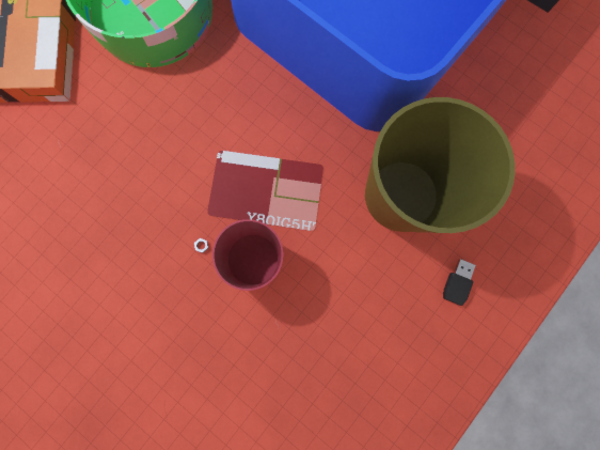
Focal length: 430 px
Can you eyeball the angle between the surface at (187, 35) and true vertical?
Approximately 3 deg
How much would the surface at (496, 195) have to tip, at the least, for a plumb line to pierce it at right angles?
Approximately 81 deg
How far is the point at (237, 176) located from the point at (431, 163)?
Approximately 0.149 m
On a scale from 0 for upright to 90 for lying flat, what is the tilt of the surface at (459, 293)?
Approximately 88 deg
